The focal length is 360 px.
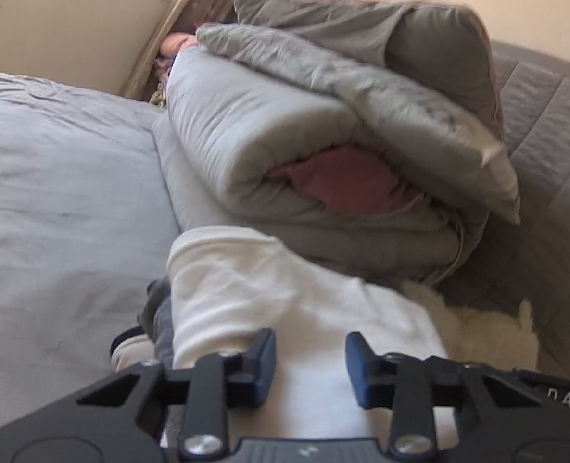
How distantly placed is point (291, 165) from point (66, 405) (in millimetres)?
340

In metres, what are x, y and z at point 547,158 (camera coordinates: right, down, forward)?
(0.535, -0.161, 0.588)

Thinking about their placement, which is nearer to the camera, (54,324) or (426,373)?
(426,373)

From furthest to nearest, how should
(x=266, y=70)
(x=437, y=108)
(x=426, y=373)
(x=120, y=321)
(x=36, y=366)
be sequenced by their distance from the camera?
(x=266, y=70), (x=437, y=108), (x=120, y=321), (x=36, y=366), (x=426, y=373)

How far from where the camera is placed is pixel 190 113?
0.525 meters

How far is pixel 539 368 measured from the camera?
46.0 cm

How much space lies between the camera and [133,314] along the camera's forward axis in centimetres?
31.1

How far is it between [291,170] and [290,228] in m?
0.068

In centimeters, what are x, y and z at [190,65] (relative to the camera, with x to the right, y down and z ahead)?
(-19.5, -34.1, 66.4)

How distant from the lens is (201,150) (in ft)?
1.463

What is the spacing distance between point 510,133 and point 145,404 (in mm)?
843

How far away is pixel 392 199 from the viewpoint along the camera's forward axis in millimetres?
432

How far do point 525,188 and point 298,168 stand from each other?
0.519 metres

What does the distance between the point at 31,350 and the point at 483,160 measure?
0.419 m

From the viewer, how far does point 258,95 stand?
1.466ft

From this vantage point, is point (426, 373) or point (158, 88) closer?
point (426, 373)

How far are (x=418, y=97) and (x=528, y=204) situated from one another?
16.88 inches

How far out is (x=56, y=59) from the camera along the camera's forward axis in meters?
1.535

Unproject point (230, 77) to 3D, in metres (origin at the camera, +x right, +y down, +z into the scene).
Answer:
(-0.089, -0.247, 0.538)

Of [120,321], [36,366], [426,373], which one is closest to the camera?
[426,373]

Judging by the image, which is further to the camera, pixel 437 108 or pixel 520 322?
pixel 520 322

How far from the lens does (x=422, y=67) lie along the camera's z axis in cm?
44.0

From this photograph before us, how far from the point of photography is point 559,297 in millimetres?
490
